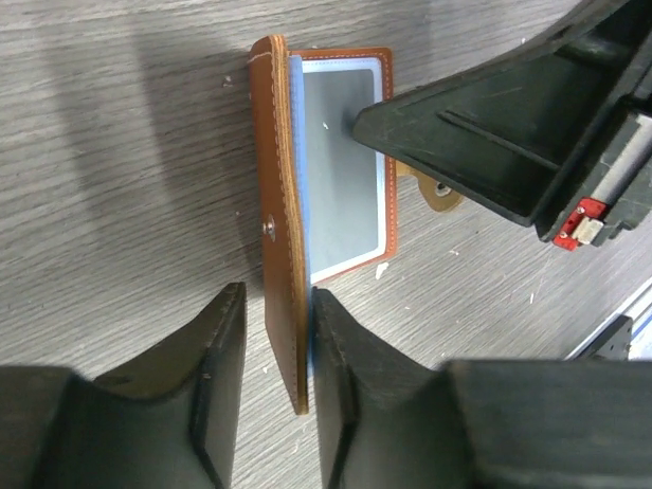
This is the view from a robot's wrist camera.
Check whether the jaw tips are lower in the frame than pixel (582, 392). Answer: No.
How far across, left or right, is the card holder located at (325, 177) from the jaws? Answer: 22mm to the right.
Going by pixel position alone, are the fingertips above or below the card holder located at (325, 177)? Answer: Below.
